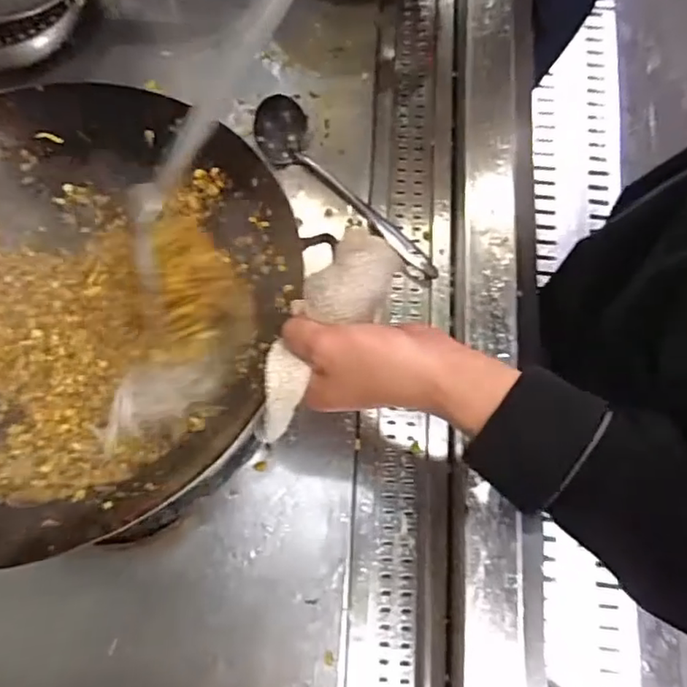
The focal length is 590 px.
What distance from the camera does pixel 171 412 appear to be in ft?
1.453

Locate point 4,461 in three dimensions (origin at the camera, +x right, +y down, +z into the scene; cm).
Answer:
(-26.8, 9.2, 44.8)

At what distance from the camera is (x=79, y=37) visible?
2.177 ft

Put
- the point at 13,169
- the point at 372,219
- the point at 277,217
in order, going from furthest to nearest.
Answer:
1. the point at 372,219
2. the point at 13,169
3. the point at 277,217

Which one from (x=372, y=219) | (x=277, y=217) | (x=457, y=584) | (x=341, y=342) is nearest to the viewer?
(x=341, y=342)

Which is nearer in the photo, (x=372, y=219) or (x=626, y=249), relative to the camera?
(x=626, y=249)

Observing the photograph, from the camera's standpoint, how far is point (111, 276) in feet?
1.596

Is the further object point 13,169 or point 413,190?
point 413,190

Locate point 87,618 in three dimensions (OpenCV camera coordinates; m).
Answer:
(-0.236, 0.251, 0.526)

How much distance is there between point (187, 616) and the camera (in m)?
0.534

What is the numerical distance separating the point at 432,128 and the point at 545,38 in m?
0.543

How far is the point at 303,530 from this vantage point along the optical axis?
0.563m

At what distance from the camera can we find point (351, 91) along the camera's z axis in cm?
69.6

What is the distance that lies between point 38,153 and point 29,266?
4.17 inches

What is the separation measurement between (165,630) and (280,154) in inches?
19.68

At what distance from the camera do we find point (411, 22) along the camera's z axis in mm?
752

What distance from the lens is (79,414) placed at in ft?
1.520

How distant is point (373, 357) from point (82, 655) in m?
0.405

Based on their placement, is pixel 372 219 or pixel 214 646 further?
pixel 372 219

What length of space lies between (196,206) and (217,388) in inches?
7.03

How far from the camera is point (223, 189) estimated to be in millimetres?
514

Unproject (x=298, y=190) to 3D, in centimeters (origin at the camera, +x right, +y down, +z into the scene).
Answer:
(-5.4, -17.5, 66.5)
